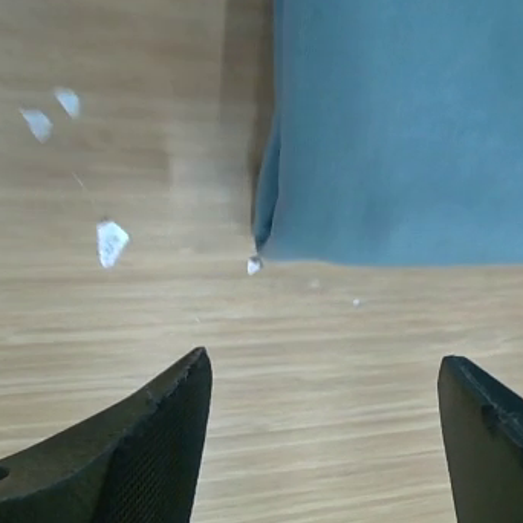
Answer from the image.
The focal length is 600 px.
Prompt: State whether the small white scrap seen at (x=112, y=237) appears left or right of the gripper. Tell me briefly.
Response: Left, as far as I can tell.

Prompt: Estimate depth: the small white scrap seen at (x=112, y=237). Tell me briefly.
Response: About 18.4 cm from the camera.

